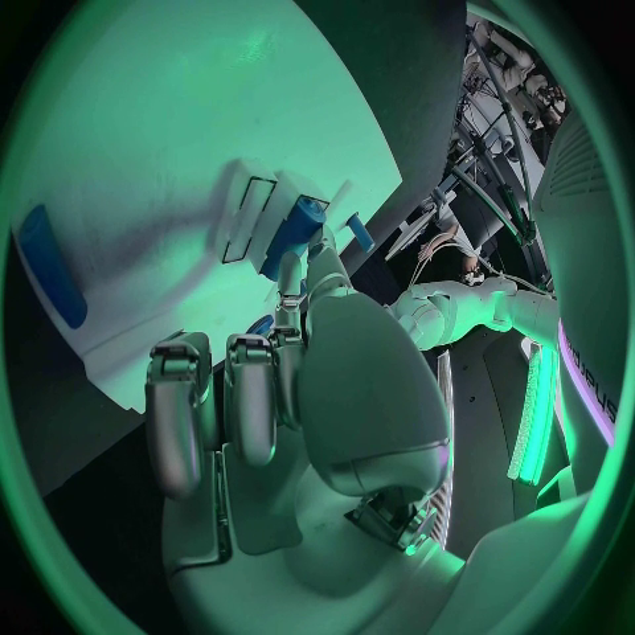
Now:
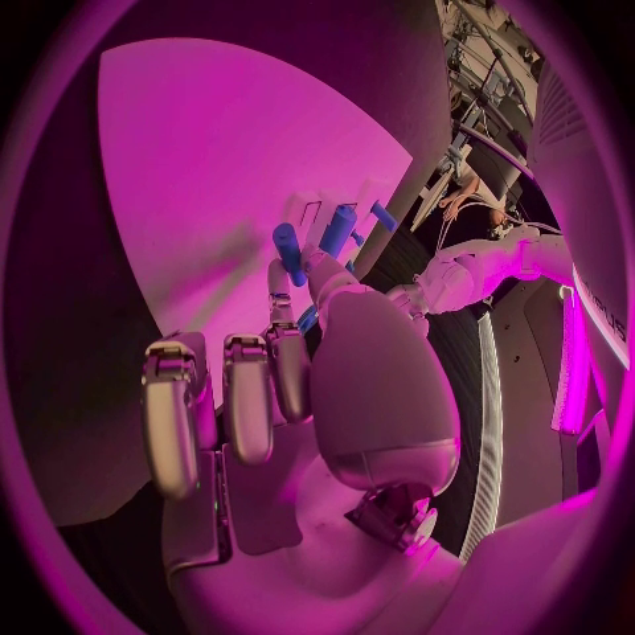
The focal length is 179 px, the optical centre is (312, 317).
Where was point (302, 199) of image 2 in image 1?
[247, 169]
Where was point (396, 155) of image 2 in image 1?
[386, 168]
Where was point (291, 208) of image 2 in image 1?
[233, 177]
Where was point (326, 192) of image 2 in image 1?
[288, 174]
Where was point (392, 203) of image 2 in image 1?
[372, 222]
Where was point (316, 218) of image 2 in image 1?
[268, 204]
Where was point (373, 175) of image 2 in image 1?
[356, 179]
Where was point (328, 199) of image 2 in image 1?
[288, 183]
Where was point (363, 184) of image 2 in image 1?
[342, 186]
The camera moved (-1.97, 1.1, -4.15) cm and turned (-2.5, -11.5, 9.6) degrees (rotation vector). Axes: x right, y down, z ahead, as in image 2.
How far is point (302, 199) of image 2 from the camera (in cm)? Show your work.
Match in image 1: (247, 169)
Lens distortion: too large to triangulate
Estimated depth: about 12.2 cm
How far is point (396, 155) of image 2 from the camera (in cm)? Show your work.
Match in image 1: (386, 168)
Lens distortion: too large to triangulate
Estimated depth: about 19.9 cm
